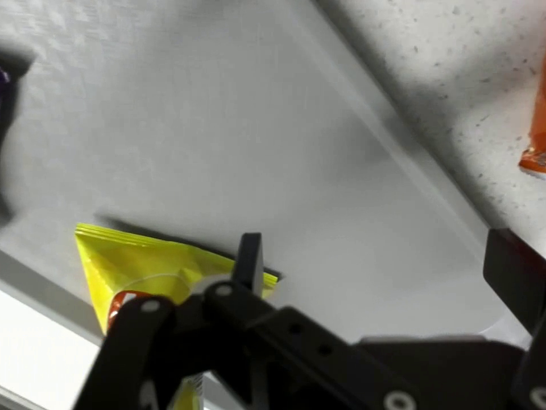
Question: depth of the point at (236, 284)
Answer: about 115mm

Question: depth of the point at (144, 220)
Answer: about 279mm

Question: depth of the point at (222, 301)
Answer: about 107mm

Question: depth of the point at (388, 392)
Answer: about 70mm

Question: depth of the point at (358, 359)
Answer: about 79mm

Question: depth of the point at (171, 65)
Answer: about 211mm

